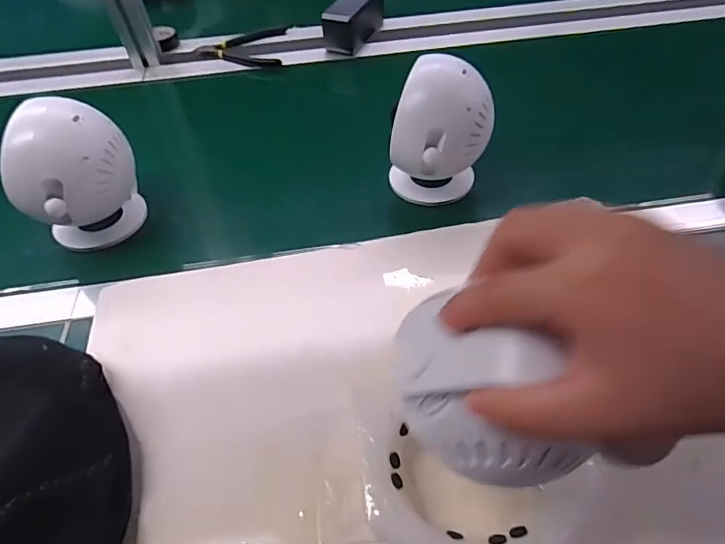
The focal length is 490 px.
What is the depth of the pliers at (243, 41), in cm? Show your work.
Edges: (194, 53), (287, 29)
True size across the view ≈ 15.0 cm
Size in the image = √((287 − 194)² + (53 − 29)²) = 96 px
Depth = focal length × true size ÷ size in the image = 490 × 15.0 ÷ 96 = 76.6 cm
